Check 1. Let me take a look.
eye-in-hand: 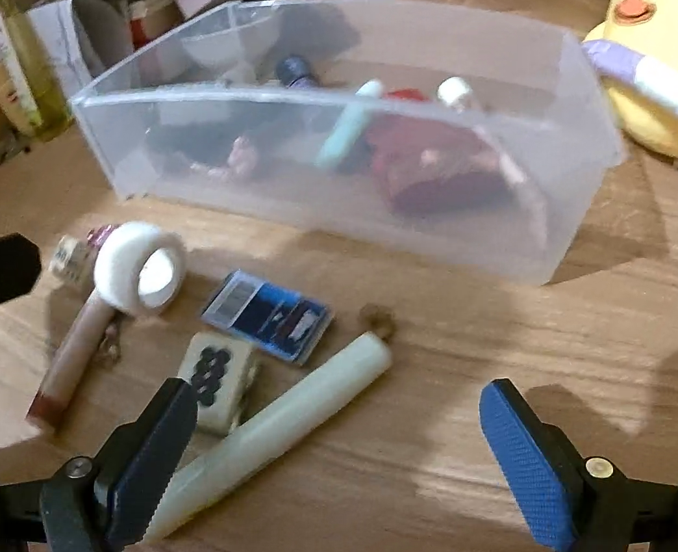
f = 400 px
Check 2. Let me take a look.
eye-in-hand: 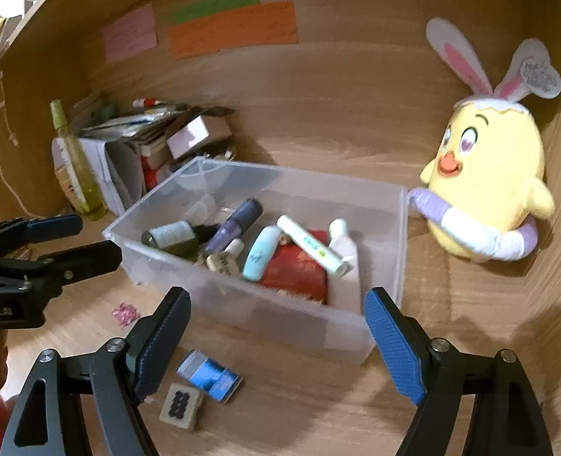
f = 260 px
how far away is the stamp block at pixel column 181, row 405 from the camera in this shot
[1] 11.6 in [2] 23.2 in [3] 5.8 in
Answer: 3
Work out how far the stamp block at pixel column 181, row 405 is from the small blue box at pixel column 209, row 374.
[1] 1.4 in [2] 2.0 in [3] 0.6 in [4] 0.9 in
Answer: 1
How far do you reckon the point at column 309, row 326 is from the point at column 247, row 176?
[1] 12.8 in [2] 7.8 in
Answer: 2
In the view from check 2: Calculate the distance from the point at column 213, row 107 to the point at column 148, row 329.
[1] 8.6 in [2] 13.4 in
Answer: 2
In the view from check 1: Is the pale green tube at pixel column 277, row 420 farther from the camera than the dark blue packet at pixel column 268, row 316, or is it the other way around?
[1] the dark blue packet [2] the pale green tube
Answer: 1
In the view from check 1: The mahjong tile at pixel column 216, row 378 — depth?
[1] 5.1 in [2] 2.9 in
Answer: 1
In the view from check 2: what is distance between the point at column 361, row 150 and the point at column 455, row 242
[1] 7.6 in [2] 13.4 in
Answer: 1
